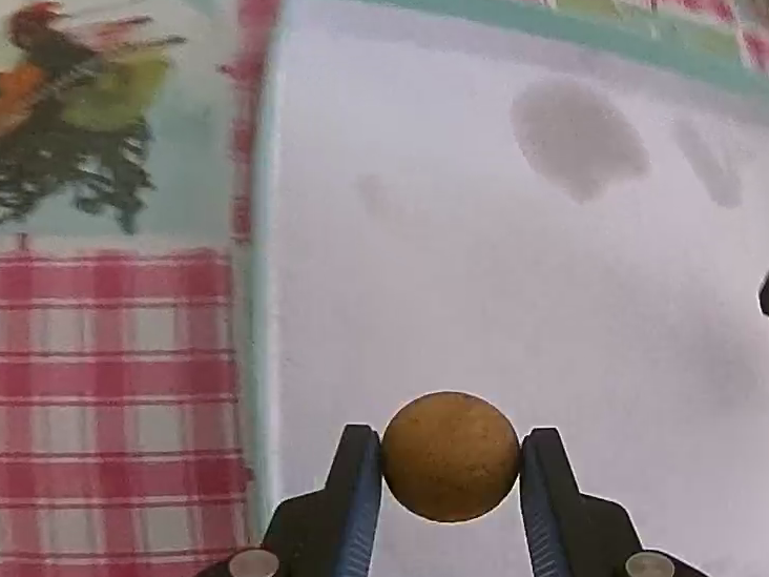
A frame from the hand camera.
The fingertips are 4.8 cm off the work surface.
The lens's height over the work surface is 17.5 cm.
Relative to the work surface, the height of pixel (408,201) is 0.0 cm.
